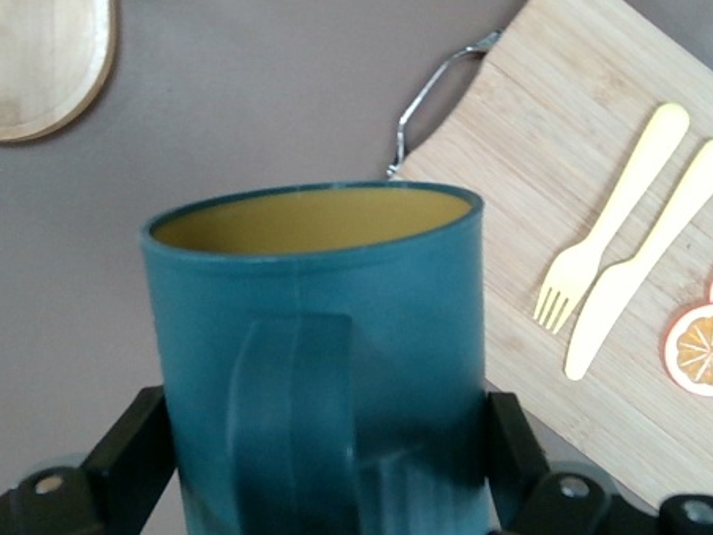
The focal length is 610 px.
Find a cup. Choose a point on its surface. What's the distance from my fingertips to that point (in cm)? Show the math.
Where the fingertips would meet: pixel (329, 433), depth ≈ 16.4 cm
Cup: pixel (319, 306), depth ≈ 11.1 cm
Forward = object depth - fingertip depth = 11.1 - 16.4 = -5.3 cm
Right of the fingertips ≈ 0.2 cm
Down from the fingertips ≈ -4.3 cm
Straight-line distance = √(forward² + right² + down²) = √((-5.3)² + 0.2² + (-4.3)²) = 6.8 cm
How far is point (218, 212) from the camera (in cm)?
16.4
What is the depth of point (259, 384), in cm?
10.1
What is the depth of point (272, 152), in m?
0.389
